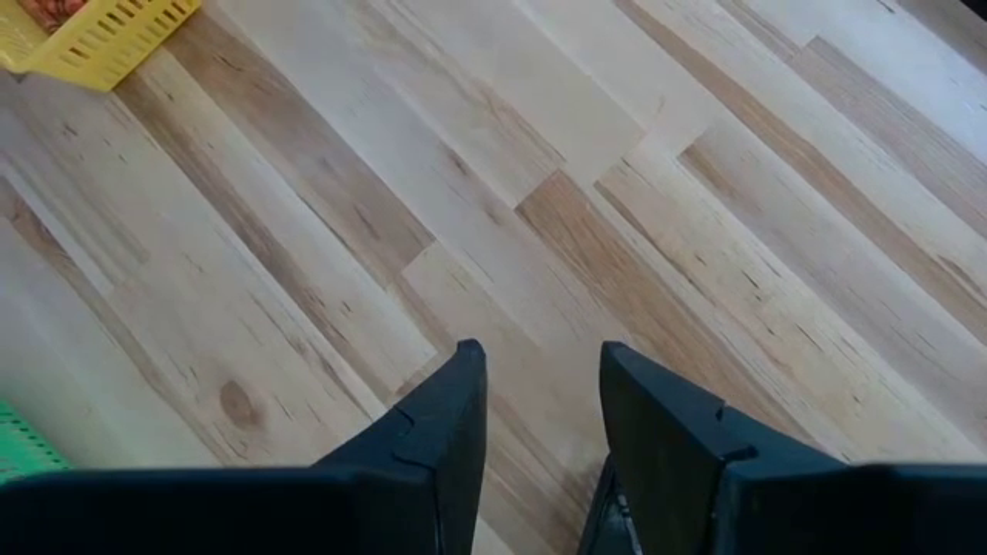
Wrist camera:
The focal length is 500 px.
Aligning with the green tray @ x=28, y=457. Lateral correction? Vertical correction? In centimeters, please. Left 27.6 cm / down 13.5 cm.
How far ahead of the fingertips is the green tray, measured along the gripper's pointing direction? In centimeters, please. Approx. 12.7 cm.
